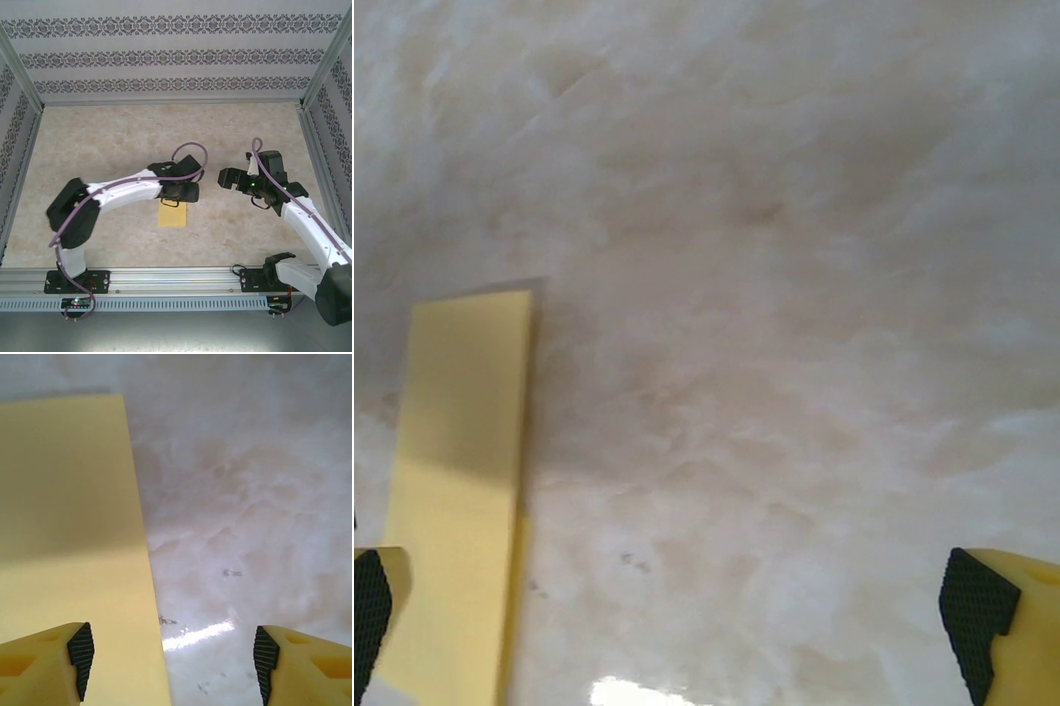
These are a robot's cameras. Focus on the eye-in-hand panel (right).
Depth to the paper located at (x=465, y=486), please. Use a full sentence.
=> The paper located at (x=465, y=486) is at a depth of 28.1 centimetres.
